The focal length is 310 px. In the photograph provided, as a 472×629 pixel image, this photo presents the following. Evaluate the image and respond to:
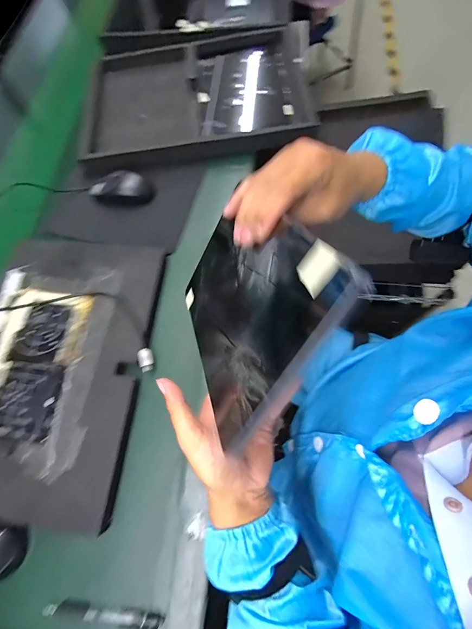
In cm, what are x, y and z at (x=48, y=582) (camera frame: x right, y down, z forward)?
(-21.8, 31.2, 35.6)

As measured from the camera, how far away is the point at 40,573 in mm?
358

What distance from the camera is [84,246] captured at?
1.614ft

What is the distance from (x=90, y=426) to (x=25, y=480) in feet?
0.300

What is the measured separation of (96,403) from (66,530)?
147 mm

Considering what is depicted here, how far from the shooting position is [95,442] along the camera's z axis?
390 mm

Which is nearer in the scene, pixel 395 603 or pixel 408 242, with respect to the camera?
pixel 395 603

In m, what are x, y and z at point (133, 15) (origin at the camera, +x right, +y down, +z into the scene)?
(-0.268, -0.782, 0.802)

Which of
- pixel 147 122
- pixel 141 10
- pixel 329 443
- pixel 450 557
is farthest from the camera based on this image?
pixel 141 10

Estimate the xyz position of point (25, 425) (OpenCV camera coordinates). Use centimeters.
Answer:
(-27.7, 14.7, 40.3)

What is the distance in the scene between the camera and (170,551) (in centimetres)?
36.6

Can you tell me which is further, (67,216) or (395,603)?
(67,216)

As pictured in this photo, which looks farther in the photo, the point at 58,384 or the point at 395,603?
the point at 58,384

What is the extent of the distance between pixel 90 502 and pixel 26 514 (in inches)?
2.85

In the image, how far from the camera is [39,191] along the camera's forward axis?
51.3cm

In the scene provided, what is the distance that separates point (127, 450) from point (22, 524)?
0.136 meters

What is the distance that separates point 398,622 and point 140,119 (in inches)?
31.32

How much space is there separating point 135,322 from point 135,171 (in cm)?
28.8

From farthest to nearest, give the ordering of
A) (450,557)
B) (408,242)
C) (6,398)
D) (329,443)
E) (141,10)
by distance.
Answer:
(141,10), (408,242), (6,398), (329,443), (450,557)

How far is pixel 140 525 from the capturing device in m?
0.372

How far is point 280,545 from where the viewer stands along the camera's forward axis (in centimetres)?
28.3

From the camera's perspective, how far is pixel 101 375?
414mm

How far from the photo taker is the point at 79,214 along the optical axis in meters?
0.542
